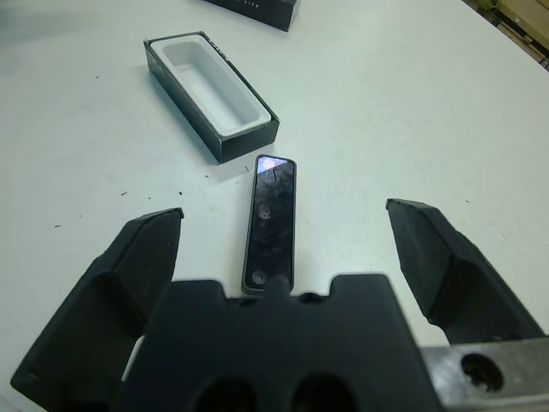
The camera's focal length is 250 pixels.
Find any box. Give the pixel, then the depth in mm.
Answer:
column 210, row 81, 202 mm
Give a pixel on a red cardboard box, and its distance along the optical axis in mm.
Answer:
I don't see the red cardboard box anywhere in the frame.
